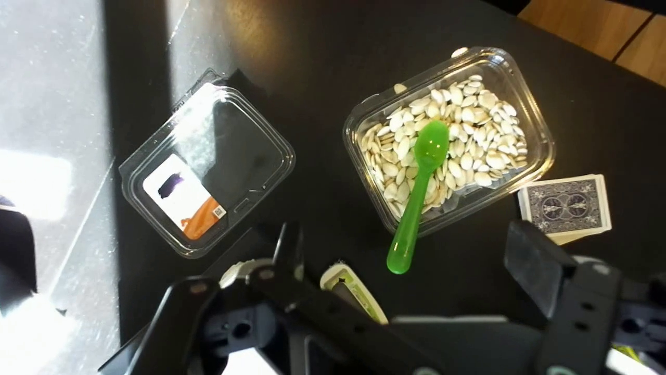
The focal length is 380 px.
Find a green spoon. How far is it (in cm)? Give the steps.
Position in the image: (431, 147)
Edge pixels: (400, 273), (437, 120)
Size in pixels = √((437 - 400)² + (273 - 120)²) = 157 px
Actual size ≈ 15.7 cm
Distance from the camera = focal length × actual size / size in pixels = 380 × 15.7 / 157 = 38.0 cm
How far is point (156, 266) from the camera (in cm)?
43.7
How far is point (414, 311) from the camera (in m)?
0.44
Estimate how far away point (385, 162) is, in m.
0.40
